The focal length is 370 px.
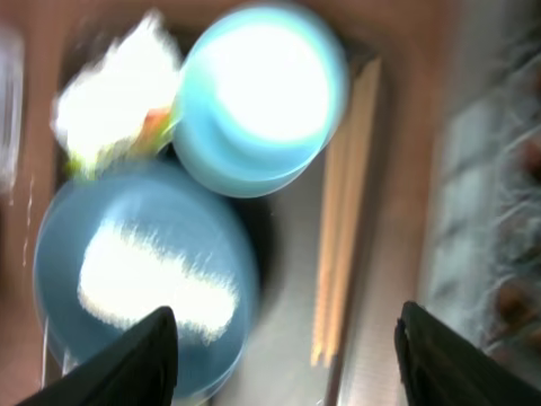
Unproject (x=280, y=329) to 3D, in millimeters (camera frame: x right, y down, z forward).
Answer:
(9, 112, 322)

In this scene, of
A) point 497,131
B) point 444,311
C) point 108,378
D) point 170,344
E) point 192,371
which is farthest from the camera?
point 192,371

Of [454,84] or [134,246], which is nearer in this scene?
[454,84]

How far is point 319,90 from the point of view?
254 mm

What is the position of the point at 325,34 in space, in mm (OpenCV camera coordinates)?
(43, -133, 286)

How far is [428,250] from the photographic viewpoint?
284 millimetres

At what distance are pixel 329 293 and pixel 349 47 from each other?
198 mm

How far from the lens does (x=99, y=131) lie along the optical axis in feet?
1.033

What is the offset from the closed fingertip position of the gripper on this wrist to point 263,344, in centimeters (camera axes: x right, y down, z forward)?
(-0.9, 9.2, 23.3)

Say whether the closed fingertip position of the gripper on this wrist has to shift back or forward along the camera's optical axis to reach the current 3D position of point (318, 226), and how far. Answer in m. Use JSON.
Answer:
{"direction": "forward", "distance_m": 0.209}

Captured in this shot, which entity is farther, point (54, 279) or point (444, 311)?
point (54, 279)

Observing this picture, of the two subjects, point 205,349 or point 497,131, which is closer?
point 497,131

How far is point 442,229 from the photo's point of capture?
0.279 meters

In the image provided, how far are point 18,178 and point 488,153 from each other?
1.421 ft

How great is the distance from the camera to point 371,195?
29.0cm

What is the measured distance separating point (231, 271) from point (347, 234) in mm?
105

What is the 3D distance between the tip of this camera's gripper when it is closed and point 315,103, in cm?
19.7

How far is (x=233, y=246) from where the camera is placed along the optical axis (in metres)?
0.320

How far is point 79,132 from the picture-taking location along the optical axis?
1.042ft

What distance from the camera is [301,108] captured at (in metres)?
0.266

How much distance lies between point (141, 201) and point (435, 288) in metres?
0.263

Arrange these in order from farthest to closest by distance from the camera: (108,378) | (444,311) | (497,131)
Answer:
(444,311) → (497,131) → (108,378)

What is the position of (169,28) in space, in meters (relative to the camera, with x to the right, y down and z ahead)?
(-0.087, -0.150, 0.315)

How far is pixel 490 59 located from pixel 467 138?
2.27 inches

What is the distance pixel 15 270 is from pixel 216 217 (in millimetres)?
243

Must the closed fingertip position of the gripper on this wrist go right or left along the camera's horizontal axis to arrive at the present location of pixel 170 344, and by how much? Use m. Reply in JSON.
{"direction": "left", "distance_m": 0.027}

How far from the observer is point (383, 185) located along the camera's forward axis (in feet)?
0.944
